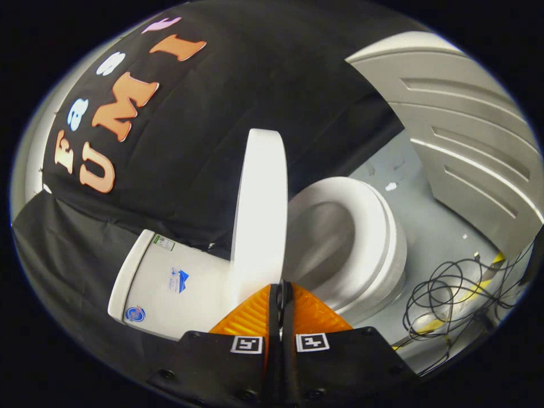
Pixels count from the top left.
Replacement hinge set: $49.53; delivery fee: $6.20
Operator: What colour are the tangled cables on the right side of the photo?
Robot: The tangled cables are black.
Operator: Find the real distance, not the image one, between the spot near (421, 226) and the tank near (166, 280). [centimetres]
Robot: 102.3 centimeters
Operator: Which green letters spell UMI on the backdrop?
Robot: None are green; UMI is in orange letters.
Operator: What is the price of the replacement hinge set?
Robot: $49.53
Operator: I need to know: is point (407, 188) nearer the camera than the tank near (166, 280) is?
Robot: no
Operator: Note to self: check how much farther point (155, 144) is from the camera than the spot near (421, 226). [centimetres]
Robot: 23.9 centimeters
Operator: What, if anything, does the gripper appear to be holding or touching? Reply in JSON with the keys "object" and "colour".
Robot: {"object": "toilet seat or lid", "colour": "white"}
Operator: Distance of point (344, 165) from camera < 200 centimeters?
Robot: yes
